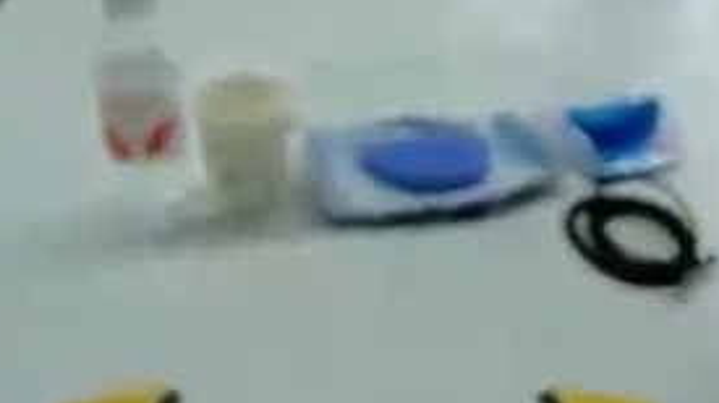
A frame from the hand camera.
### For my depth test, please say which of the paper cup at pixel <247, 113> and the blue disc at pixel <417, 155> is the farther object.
blue disc

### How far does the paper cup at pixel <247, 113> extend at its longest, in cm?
9.7

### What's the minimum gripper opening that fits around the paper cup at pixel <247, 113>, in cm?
5.7

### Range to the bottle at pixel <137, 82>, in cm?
30.5

